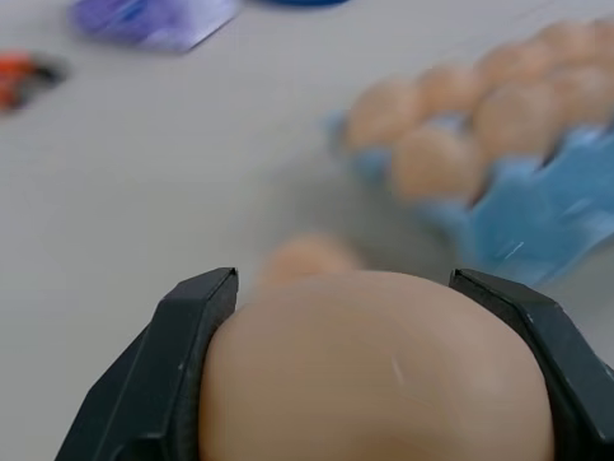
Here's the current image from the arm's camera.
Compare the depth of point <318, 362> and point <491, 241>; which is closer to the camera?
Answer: Point <318, 362>
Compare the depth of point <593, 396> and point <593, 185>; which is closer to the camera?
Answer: Point <593, 396>
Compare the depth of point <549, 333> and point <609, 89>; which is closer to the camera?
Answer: Point <549, 333>
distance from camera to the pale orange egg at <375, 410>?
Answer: About 5.9 cm
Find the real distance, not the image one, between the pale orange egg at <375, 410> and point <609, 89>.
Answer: About 27.8 cm
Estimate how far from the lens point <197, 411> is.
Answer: About 6.7 cm
